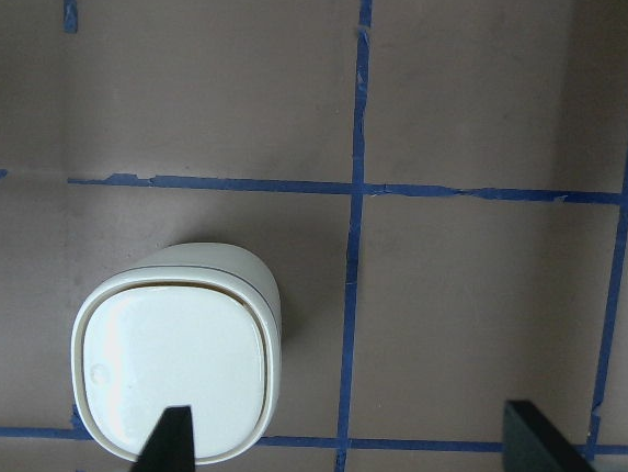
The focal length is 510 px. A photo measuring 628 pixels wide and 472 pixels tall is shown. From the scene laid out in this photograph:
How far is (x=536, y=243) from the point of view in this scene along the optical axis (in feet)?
1.458

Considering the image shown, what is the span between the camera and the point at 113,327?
0.312 metres

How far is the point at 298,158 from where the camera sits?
1.409ft

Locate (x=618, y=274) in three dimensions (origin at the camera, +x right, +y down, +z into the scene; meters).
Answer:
(0.271, 0.035, 0.451)

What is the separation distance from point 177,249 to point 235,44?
0.571ft

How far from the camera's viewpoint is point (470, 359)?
462 millimetres

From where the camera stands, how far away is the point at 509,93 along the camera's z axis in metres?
0.423

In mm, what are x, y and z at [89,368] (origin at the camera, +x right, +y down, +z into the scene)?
(-141, 83, 318)

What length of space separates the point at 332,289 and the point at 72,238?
231mm

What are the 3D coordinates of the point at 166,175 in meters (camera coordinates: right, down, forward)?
(-0.126, -0.052, 0.431)

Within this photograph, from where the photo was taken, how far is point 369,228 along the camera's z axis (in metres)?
0.441

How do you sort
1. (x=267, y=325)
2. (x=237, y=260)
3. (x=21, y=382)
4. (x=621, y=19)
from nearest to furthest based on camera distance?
(x=267, y=325) < (x=237, y=260) < (x=621, y=19) < (x=21, y=382)

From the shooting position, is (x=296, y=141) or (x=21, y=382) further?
(x=21, y=382)

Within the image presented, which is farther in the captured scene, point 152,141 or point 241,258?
point 152,141

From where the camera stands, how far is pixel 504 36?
0.415 meters

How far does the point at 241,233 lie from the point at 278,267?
1.74 inches

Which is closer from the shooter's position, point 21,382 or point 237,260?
point 237,260

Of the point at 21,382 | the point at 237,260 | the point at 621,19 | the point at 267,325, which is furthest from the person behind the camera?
the point at 21,382

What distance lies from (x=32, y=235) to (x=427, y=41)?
0.376 m

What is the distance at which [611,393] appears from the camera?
1.541ft

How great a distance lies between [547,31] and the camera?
414 mm

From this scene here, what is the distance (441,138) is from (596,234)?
162 mm

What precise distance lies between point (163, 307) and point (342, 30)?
0.262m
